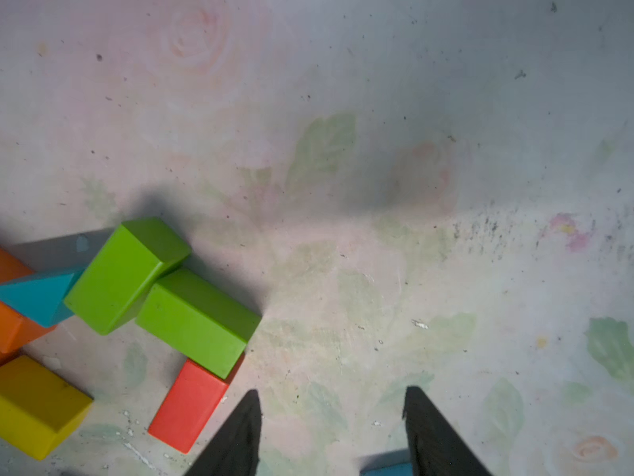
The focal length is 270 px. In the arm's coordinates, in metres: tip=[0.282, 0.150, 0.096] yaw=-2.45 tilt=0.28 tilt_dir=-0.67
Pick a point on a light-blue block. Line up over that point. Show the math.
Light-blue block: at (34, 294)
Where the gripper would land: (334, 299)
Gap right in the picture ≈ -0.171 m
Gap up in the picture ≈ 0.010 m
Picture right, in the arm's axes = (cos(yaw), sin(yaw)) = (cos(-2.45), sin(-2.45)) = (-0.770, -0.638)
Picture up, in the arm's axes = (-sin(yaw), cos(yaw)) = (0.638, -0.770)
Move = gap right · picture right + gap up · picture up = -0.171 · (-0.770, -0.638) + 0.010 · (0.638, -0.770) = (0.138, 0.101) m
Goal = tip + move = (0.282, 0.150) + (0.138, 0.101) = (0.420, 0.251) m
Distance to move = √(0.138² + 0.101²) = 0.171 m
Lined up to begin with (within 0.02 m)? 0.171 ≥ 0.02, so no
